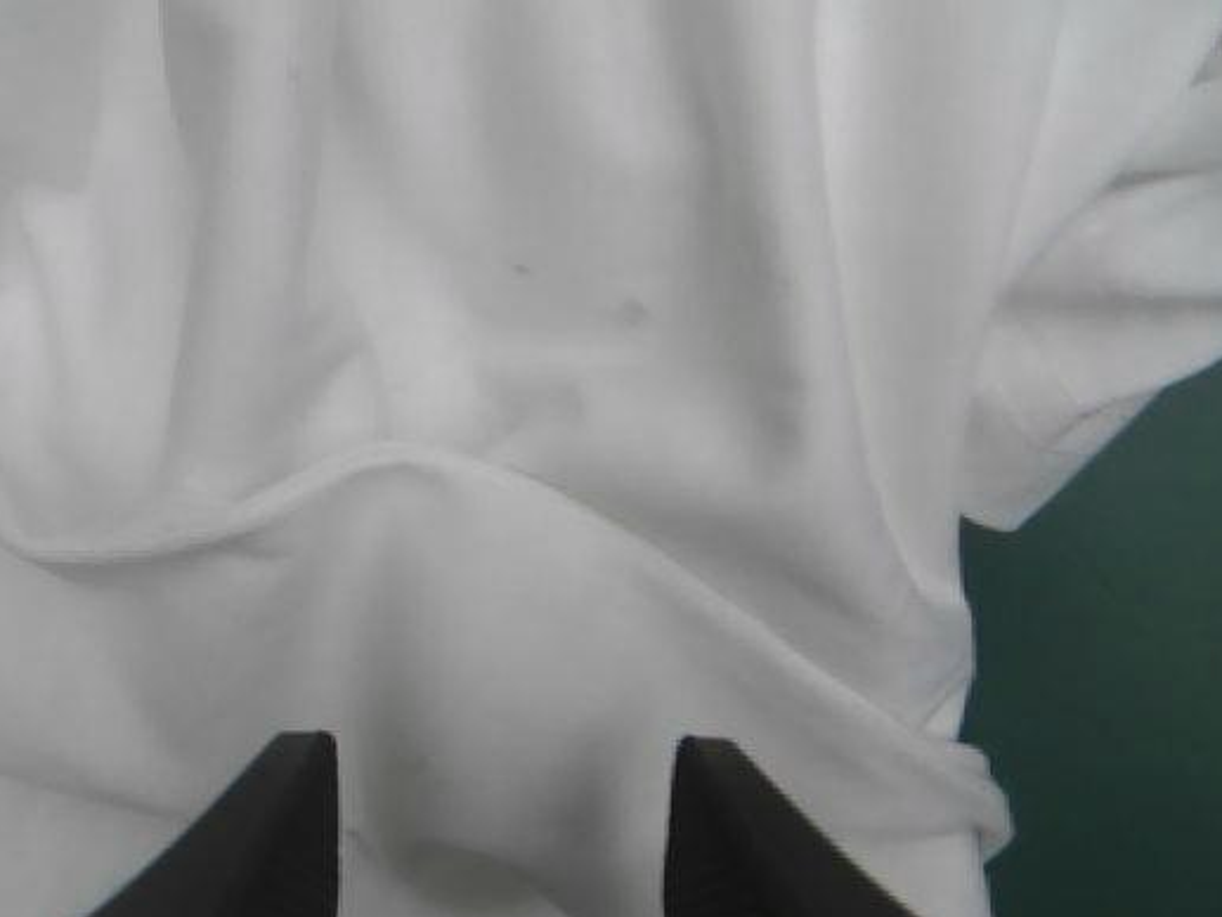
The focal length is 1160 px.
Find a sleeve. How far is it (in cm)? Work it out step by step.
Location: (1131, 296)
Edges: (1055, 223), (1211, 360)
Size in the image = √((1211 − 1055)² + (360 − 223)²) = 208 px
Physical size ≈ 2.7 cm
Depth = focal length × physical size / size in the image = 1160 × 2.7 / 208 = 15.1 cm
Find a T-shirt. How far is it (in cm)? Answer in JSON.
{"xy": [499, 391], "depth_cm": 16.8}
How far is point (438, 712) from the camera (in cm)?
17.3
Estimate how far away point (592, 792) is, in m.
0.17
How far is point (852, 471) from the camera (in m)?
0.15
